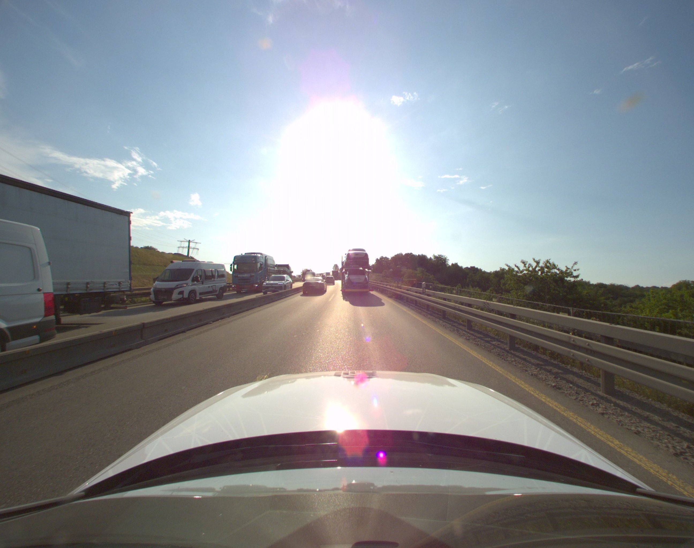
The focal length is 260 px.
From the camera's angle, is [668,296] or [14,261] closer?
[14,261]

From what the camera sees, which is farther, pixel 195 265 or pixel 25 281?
pixel 195 265

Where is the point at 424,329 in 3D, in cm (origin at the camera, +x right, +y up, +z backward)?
(204, -159, -726)

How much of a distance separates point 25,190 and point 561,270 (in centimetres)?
2373

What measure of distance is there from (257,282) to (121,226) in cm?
1461

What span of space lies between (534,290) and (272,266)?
24.5 m

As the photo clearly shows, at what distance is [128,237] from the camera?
9.62 m

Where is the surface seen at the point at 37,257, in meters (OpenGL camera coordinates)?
(-5.73, 0.28, -4.74)

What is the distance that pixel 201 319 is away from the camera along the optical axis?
7968mm

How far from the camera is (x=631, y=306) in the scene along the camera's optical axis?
20.5 m

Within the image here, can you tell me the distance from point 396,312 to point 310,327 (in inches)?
172

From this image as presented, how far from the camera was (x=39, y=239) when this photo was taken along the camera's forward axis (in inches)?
188

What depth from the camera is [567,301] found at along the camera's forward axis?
643 inches

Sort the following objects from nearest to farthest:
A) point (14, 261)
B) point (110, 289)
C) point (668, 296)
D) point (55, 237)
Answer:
point (14, 261), point (55, 237), point (110, 289), point (668, 296)

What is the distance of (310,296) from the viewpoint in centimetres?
1992

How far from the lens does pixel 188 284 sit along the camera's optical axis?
570 inches

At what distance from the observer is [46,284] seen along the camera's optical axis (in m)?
4.82

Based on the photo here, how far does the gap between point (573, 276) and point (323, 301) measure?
650 inches

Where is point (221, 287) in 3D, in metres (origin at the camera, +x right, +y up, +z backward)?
(-9.12, -1.01, -18.15)

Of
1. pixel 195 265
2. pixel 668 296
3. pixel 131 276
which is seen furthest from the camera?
pixel 668 296

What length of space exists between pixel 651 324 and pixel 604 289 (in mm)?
3823

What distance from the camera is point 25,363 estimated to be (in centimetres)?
378

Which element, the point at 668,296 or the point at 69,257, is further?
the point at 668,296
